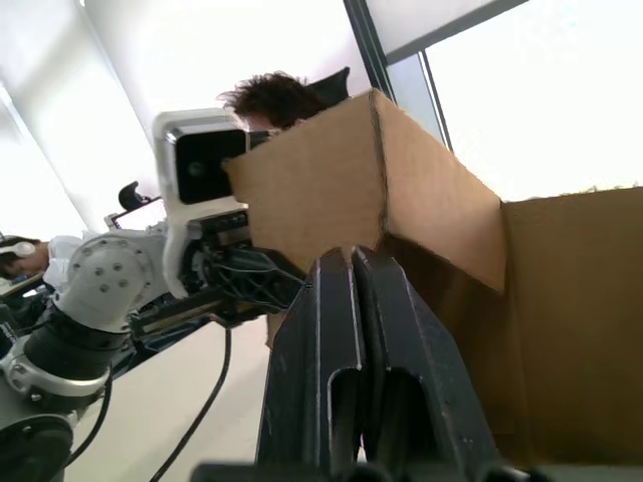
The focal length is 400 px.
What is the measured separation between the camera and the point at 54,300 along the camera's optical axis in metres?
0.246

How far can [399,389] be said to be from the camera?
0.199 ft

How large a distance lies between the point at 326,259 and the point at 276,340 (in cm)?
2.1

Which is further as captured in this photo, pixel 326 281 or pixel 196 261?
pixel 196 261

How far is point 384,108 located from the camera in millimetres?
102

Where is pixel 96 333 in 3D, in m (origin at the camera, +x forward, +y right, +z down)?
(0.255, -0.148, 0.061)

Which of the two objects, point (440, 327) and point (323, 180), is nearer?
point (440, 327)

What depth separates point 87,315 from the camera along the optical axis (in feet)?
0.810

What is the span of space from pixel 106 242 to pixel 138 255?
0.066ft

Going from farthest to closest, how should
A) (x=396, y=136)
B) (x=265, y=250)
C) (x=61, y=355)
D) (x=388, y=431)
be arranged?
(x=61, y=355) > (x=265, y=250) > (x=396, y=136) > (x=388, y=431)

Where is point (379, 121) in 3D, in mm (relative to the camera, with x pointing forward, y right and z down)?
(99, 14, -30)

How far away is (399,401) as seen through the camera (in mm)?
61

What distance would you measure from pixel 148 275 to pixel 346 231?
188 mm

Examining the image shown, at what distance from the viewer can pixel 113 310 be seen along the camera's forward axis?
0.251 metres

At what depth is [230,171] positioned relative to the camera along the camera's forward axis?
0.644 ft

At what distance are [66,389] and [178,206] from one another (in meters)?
0.155

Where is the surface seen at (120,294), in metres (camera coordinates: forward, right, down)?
(0.249, -0.130, 0.034)

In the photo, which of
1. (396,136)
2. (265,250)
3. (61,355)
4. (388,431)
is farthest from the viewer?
(61,355)

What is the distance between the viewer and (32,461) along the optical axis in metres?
0.242

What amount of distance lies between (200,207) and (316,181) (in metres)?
0.101

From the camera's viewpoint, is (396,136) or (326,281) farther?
(396,136)

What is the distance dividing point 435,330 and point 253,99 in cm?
96.7

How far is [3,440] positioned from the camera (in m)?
0.230
